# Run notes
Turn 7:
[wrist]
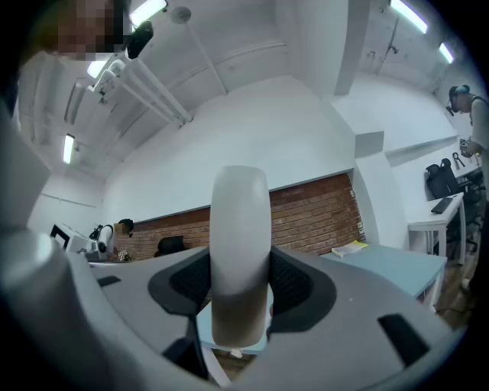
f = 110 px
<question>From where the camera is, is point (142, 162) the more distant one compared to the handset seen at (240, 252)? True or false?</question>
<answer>true</answer>
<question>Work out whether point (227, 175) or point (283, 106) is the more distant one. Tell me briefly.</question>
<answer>Point (283, 106), I'd say.</answer>
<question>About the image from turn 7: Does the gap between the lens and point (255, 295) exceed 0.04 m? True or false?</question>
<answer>true</answer>
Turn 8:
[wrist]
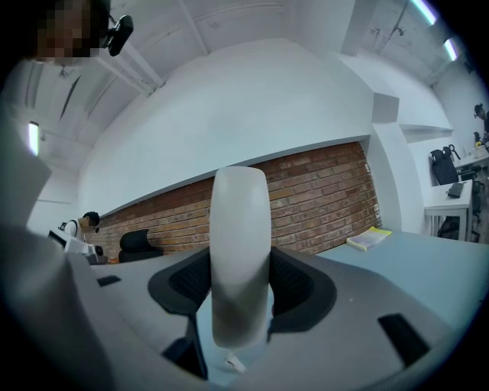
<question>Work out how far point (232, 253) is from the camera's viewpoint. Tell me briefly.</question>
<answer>It's 0.078 m away.</answer>
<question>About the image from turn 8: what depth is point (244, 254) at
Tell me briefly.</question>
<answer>Maybe 0.078 m.</answer>
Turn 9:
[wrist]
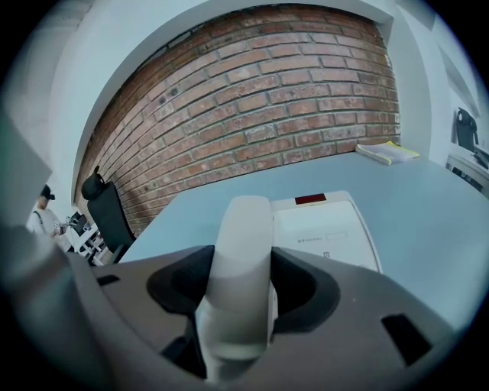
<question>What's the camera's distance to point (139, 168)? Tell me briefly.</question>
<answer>Depth: 0.543 m.</answer>
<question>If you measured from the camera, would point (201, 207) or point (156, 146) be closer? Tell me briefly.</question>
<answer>Point (201, 207) is closest.</answer>
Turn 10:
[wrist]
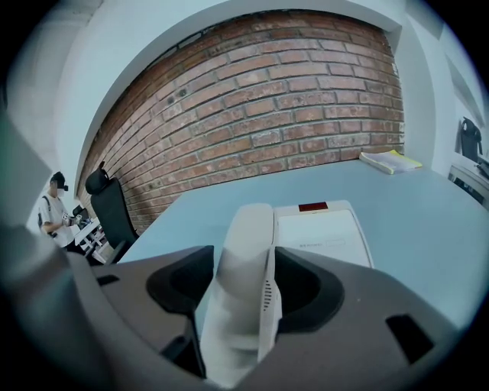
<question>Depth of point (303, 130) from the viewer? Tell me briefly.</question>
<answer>Around 0.378 m.</answer>
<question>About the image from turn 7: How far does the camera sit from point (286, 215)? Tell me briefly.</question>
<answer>Somewhere near 1.002 m.</answer>
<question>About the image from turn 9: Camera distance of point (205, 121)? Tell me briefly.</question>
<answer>Close to 0.401 m.</answer>
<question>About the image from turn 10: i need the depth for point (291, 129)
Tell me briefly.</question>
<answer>Depth: 0.385 m.</answer>
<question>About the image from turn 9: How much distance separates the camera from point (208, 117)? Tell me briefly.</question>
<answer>0.392 m or so.</answer>
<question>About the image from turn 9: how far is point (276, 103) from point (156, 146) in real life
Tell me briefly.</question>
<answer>I'd say 0.571 m.</answer>
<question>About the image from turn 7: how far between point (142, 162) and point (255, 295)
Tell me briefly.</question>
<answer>2.628 m</answer>
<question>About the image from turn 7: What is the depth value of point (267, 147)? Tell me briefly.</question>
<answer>Depth: 1.040 m.</answer>
